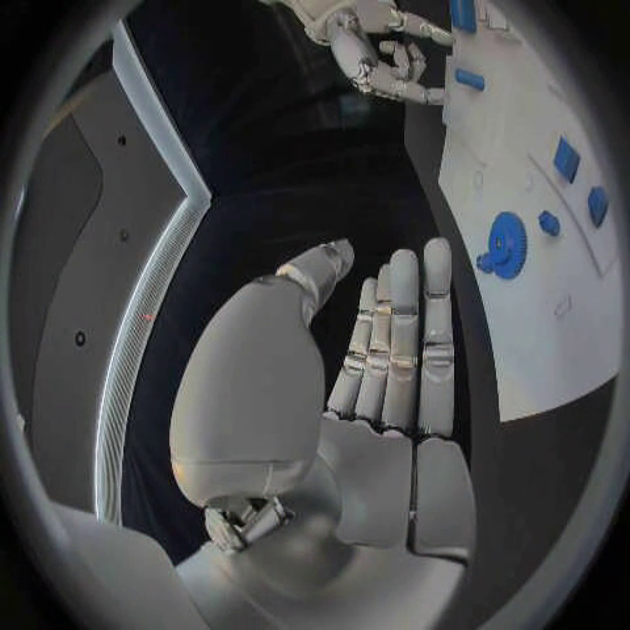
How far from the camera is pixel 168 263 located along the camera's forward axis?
3.767ft

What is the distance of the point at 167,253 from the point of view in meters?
1.15

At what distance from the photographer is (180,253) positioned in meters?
1.23

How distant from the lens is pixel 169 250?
1.17 metres

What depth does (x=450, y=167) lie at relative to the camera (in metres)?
0.23

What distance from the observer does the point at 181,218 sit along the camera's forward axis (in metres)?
1.26

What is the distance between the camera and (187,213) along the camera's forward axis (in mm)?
1295

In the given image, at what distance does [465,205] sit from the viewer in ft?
0.70

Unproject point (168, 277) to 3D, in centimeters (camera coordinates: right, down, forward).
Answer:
(-120.6, -24.5, 113.8)

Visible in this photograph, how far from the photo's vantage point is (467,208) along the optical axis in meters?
0.20
